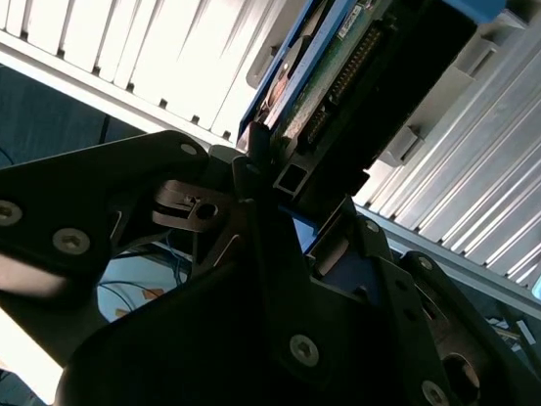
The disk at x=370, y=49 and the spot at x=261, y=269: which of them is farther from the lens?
the disk at x=370, y=49
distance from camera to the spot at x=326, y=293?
The camera is 9.0 cm from the spot at x=326, y=293.
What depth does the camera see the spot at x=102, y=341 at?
That's 6.0 cm.
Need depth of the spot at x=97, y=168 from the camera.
Maybe 8.9 cm.
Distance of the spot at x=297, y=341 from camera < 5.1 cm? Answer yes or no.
No.
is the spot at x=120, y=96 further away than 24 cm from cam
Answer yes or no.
Yes.
